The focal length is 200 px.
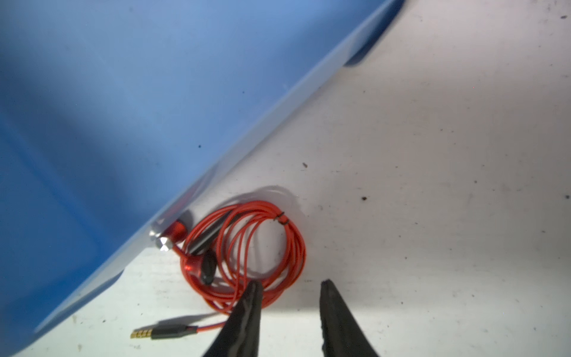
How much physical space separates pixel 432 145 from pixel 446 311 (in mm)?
95

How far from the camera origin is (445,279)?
0.398 feet

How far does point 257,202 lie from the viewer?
10.9 centimetres

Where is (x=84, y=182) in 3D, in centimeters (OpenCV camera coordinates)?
(-10.7, 0.3, 10.5)

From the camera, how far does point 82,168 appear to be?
0.10m

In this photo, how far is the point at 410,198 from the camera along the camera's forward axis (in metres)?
0.12

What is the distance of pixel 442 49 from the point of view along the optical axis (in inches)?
4.50

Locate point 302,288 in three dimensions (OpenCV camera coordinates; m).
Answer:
(0.009, 0.061, 0.117)

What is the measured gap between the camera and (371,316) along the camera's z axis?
0.12 metres

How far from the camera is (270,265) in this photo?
11.6cm

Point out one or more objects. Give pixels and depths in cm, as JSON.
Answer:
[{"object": "blue drawer", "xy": [92, 92], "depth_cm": 10.3}, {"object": "table", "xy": [416, 238], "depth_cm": 11.9}]

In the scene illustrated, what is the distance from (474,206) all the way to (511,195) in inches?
0.94

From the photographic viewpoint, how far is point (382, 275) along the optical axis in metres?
0.12

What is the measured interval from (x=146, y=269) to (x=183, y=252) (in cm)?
2.6

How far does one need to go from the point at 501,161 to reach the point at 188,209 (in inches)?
7.28
